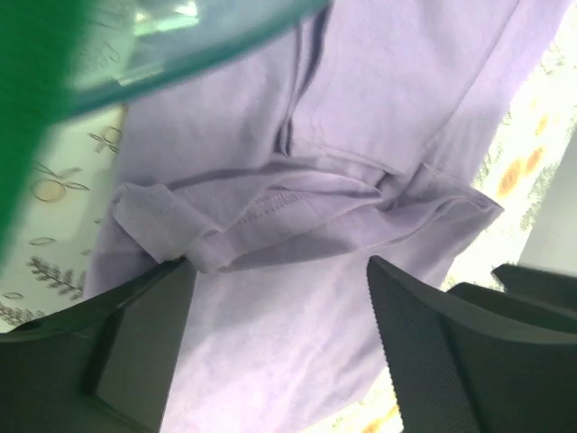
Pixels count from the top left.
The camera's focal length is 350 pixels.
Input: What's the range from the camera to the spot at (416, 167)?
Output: Somewhere near 20.4 cm.
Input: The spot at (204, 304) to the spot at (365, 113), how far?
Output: About 11.8 cm, straight-line.
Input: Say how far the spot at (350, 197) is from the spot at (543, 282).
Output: They're about 13.6 cm apart.
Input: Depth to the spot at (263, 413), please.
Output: It's roughly 22.7 cm from the lens.
